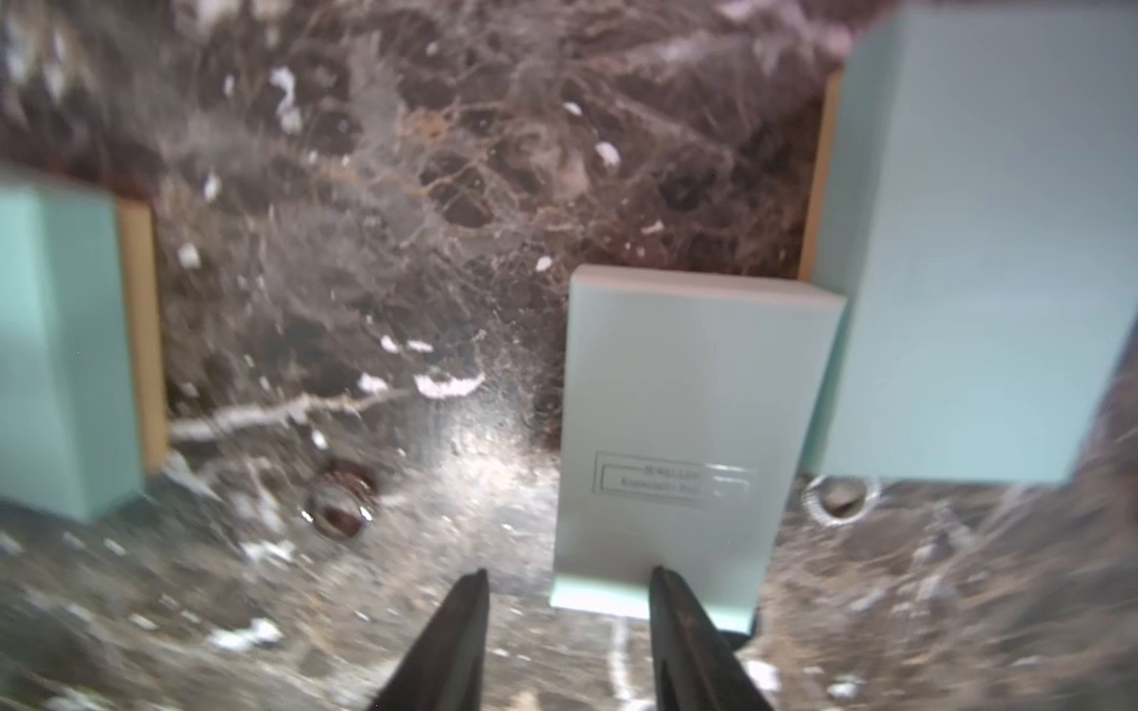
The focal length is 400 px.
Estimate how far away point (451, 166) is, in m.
0.10
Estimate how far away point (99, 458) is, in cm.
10.9
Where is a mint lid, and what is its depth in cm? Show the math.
Location: (696, 400)
Opposite edges: (563, 426), (797, 464)
Size in pixels = sqrt((797 - 563)**2 + (464 - 426)**2) = 237 px
True size ~ 4.9 cm
Depth = focal length * true size / size in pixels = 400 * 4.9 / 237 = 8.3 cm
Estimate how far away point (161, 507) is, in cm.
14.1
